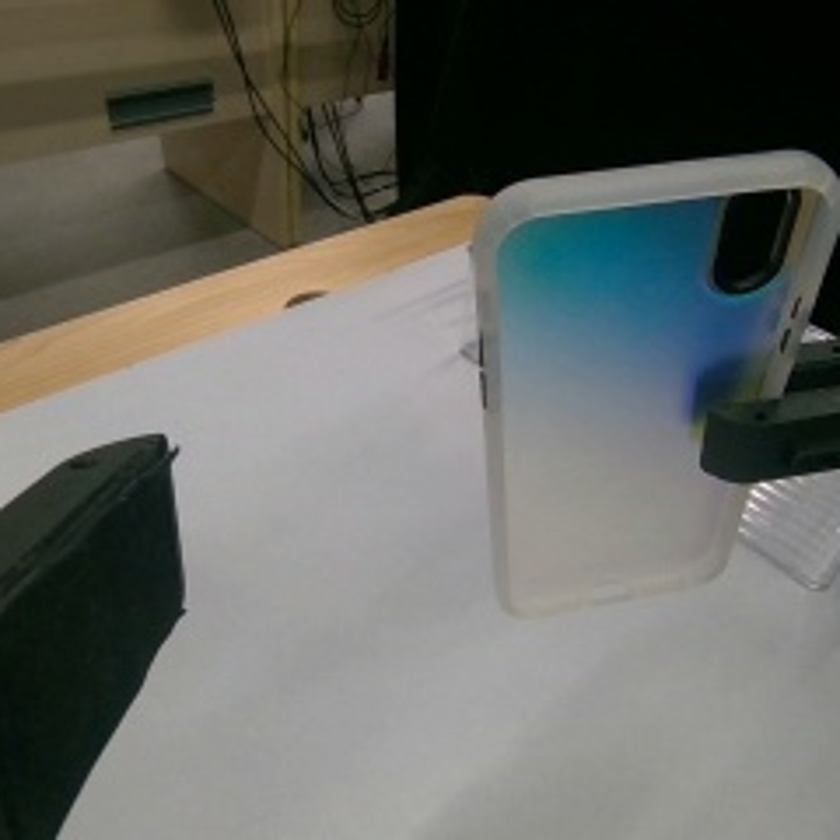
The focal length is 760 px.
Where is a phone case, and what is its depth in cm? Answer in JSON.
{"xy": [638, 323], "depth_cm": 17.4}
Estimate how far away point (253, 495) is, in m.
0.379
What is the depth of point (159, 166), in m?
2.100
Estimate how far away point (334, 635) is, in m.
0.323
